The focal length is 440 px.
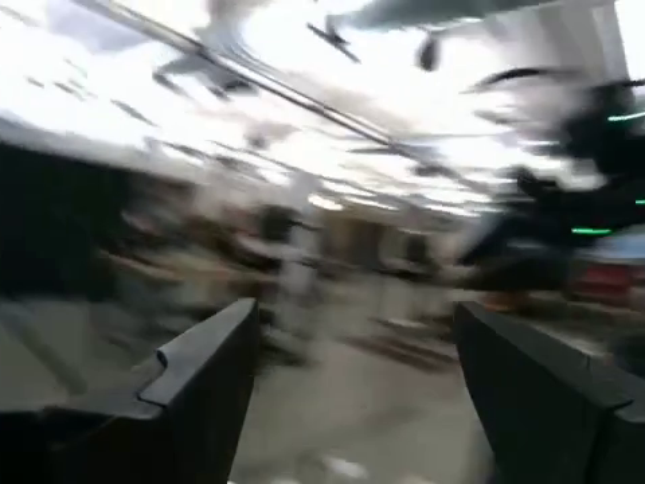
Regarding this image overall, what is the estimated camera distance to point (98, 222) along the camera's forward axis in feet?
10.85

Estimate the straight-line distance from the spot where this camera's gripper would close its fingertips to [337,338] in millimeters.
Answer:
4476

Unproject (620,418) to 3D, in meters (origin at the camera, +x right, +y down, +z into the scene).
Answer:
(0.039, 0.023, 0.056)

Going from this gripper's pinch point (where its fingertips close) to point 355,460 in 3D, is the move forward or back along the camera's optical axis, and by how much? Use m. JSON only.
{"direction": "forward", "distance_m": 2.397}

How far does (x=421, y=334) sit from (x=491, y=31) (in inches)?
128.01

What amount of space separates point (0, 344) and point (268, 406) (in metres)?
1.78

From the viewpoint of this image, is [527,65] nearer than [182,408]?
No

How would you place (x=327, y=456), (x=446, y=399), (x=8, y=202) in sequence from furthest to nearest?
(x=446, y=399) > (x=8, y=202) > (x=327, y=456)

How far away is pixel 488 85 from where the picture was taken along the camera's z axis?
2.88 m

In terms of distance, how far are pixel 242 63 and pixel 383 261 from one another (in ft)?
8.34

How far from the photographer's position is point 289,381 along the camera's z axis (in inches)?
140.66

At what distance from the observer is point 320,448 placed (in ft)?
8.46

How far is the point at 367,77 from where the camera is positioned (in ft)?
9.79

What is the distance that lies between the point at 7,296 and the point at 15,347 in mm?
345

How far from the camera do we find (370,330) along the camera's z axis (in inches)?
182.32

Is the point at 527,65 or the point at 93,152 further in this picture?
the point at 93,152

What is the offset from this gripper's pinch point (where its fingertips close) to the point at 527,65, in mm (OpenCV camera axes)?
(1280, -1132, 2606)

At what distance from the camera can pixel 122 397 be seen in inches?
2.38

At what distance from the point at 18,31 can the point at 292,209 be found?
243.9cm

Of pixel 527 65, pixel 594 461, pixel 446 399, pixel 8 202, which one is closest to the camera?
pixel 594 461

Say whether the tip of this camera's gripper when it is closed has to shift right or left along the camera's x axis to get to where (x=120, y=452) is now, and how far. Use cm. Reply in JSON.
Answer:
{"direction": "left", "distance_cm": 3.2}

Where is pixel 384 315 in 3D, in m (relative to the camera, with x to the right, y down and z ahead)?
(0.680, 0.796, 4.721)

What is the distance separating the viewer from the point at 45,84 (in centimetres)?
301.5

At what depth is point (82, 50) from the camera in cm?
288.5

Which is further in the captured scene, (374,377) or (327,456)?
(374,377)

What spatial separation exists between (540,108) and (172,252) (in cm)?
299.7

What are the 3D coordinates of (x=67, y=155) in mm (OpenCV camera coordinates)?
(-1901, -647, 3251)
